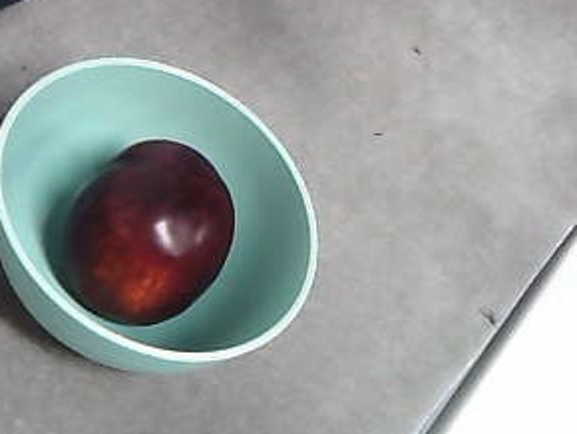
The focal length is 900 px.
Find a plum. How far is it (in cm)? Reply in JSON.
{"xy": [148, 231], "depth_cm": 30.8}
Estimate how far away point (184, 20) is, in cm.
43.0
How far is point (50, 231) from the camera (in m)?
0.345
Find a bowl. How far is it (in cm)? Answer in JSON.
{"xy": [281, 202], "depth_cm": 34.6}
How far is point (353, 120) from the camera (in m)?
0.449
